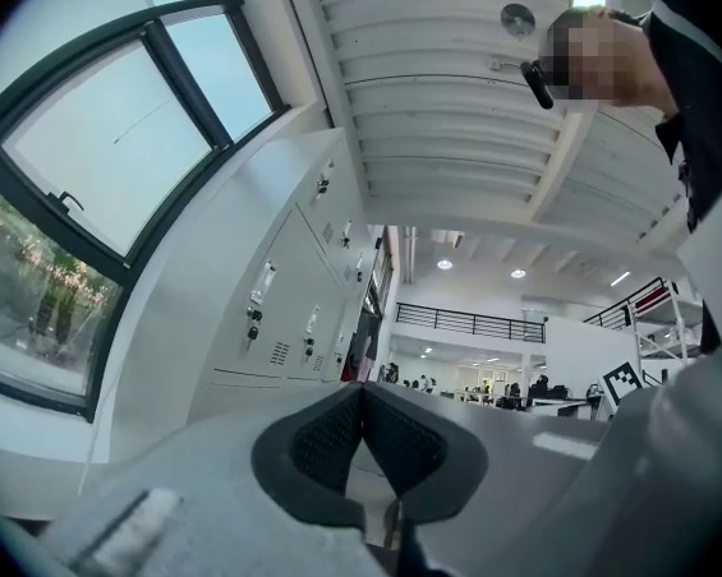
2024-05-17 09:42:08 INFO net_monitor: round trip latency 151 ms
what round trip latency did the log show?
the log showed a round trip latency of 151 ms.
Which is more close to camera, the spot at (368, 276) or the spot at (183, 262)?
the spot at (183, 262)
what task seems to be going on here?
not clear, the gripper isn't holding anything
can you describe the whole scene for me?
it's a wide, fisheye view of a bright white room with a ribbed ceiling, a dark-framed window and pale metal lockers on the left. a black gripper is in the foreground, and a person in dark clothes with a blurred face is at the upper right. further back there's a black railing on an upper level, with desks and people below.
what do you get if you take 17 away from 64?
64 minus 17 is 47.
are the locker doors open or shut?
the locker doors look shut.
